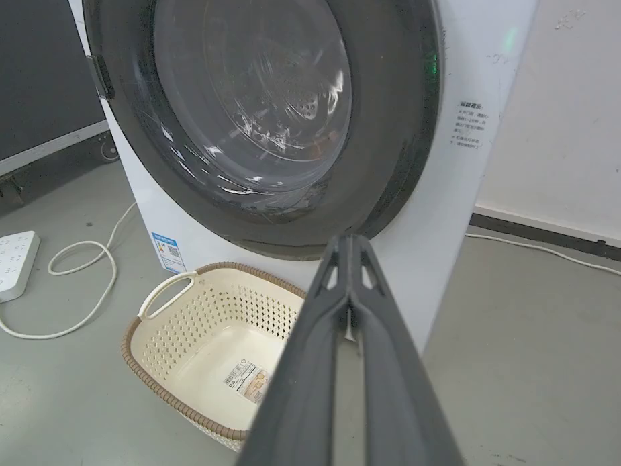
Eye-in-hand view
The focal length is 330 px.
Is it more than 30 centimetres from the camera to the door at pixel (248, 101)? Write 1 for yes and 0 for no. 1
How far is it from the point at (509, 252) over to the door at pixel (248, 101)? Around 78.8 centimetres, point to point.
Which is closer: the point at (426, 186), the point at (208, 391)? Closer: the point at (426, 186)
What's the range from the camera to the point at (535, 332)? 66.6 centimetres, roughly.
